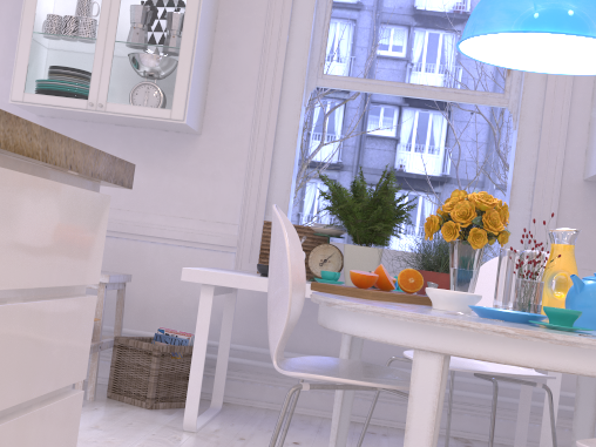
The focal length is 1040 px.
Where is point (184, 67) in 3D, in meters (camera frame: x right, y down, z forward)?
(-0.50, -0.69, 4.59)

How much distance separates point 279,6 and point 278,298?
8.95ft

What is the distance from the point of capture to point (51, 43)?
4.65 metres

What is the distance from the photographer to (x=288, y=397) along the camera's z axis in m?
2.46

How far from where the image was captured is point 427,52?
505 centimetres

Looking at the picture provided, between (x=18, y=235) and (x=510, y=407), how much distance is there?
3.84 metres

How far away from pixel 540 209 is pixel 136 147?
193cm

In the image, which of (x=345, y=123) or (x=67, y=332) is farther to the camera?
(x=345, y=123)

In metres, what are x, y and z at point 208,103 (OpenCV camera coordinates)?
(-0.43, -0.58, 4.98)

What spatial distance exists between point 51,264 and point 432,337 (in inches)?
42.0

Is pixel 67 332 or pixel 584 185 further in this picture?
pixel 584 185

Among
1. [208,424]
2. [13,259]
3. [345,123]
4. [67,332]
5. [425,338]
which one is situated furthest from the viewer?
[345,123]

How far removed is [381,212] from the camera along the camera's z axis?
169 inches

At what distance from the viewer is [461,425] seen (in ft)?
15.7

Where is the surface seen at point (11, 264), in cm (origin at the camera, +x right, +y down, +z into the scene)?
(-36, 5, 128)

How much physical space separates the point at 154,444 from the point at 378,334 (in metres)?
1.55

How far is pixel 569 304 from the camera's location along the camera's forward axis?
2721 millimetres

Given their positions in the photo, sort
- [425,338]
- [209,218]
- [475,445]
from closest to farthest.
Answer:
[425,338] < [475,445] < [209,218]

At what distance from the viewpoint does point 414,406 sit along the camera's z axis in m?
2.29

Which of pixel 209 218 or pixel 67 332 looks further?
pixel 209 218

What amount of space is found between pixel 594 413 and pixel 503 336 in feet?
3.56

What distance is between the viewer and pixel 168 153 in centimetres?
498

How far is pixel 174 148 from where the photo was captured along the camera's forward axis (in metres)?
4.99
